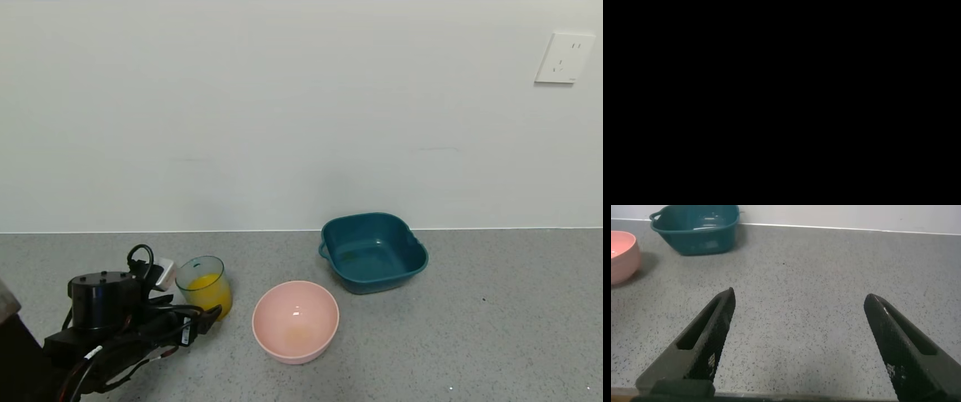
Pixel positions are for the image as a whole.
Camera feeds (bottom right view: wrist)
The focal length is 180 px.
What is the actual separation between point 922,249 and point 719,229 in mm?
574

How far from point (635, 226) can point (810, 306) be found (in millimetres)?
652

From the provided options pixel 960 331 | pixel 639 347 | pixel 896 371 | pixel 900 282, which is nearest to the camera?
pixel 896 371

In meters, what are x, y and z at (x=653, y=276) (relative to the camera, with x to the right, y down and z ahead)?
(-0.305, -0.067, 0.408)

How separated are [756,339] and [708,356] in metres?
0.222

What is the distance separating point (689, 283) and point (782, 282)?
20.8 cm

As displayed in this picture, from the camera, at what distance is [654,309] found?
33.8cm

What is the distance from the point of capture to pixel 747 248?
1.652 ft

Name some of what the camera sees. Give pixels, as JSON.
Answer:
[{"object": "basin", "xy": [696, 229]}, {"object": "pink bowl", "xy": [619, 254]}]

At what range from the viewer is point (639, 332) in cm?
30.1

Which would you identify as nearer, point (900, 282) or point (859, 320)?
point (859, 320)

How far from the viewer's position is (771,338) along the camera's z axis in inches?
11.78

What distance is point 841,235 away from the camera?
1.878ft

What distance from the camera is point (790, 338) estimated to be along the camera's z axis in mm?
301

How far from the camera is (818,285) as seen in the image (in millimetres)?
400

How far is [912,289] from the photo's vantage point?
40.1cm

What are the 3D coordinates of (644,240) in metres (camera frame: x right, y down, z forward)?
(-0.418, -0.194, 0.524)

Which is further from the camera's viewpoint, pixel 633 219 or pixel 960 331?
pixel 633 219
